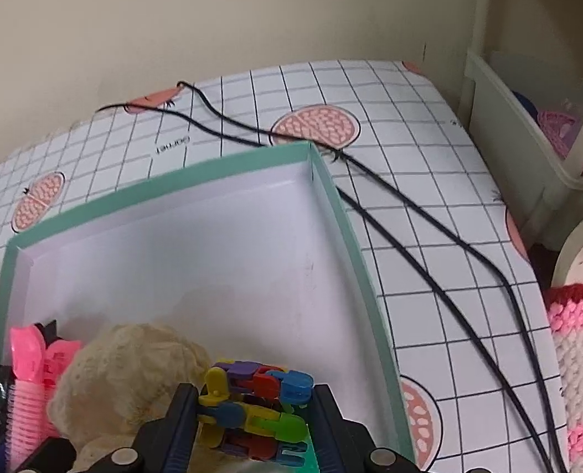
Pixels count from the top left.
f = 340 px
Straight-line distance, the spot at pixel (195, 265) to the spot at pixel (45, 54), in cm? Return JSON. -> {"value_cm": 34.4}
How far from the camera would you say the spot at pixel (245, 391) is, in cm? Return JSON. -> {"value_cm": 10.9}
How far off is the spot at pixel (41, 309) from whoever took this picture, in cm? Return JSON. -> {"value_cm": 18.7}
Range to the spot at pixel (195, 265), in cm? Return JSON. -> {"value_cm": 19.3}
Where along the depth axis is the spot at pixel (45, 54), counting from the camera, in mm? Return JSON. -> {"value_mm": 284}
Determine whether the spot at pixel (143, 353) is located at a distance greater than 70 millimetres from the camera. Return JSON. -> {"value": true}
